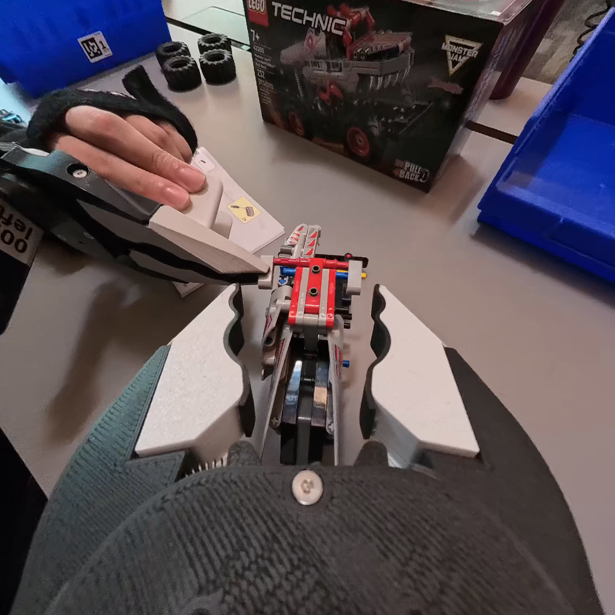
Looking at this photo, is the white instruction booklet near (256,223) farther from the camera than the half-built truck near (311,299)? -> yes
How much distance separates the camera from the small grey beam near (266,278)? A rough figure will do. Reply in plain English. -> The small grey beam near (266,278) has a depth from the camera of 16cm.
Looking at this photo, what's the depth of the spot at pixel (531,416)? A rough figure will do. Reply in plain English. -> Measured from the camera, the spot at pixel (531,416) is 20cm away.
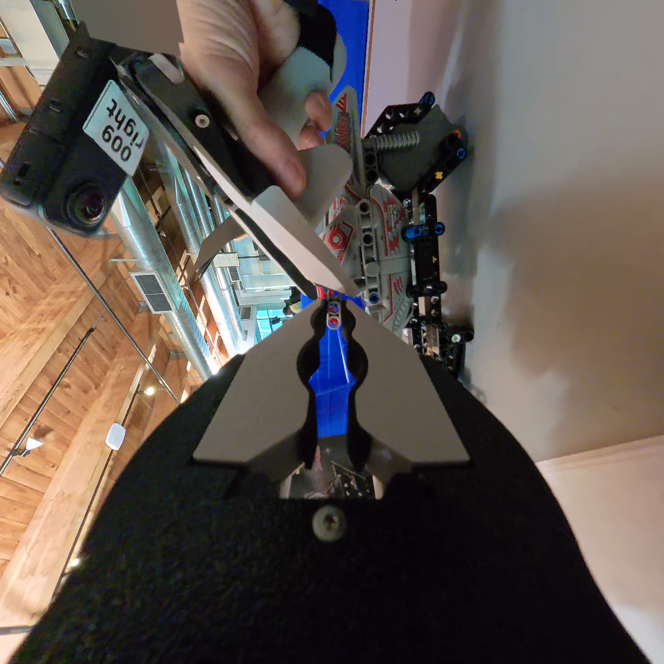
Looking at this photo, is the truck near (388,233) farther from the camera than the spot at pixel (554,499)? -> yes
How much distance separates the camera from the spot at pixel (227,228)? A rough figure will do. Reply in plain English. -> The spot at pixel (227,228) has a depth from the camera of 111cm.
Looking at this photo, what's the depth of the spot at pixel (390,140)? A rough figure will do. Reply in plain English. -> Measured from the camera, the spot at pixel (390,140) is 14cm away.
